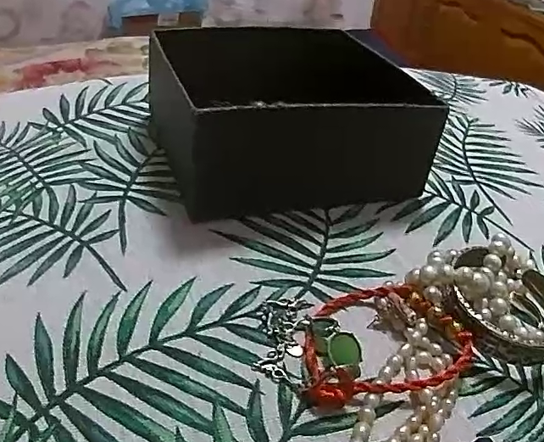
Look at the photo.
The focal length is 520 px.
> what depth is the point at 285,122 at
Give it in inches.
about 9 in
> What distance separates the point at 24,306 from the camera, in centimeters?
about 19 cm
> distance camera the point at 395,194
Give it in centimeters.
about 27 cm
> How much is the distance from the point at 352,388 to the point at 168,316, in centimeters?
about 7 cm
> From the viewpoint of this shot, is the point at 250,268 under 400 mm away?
yes
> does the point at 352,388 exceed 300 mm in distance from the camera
no
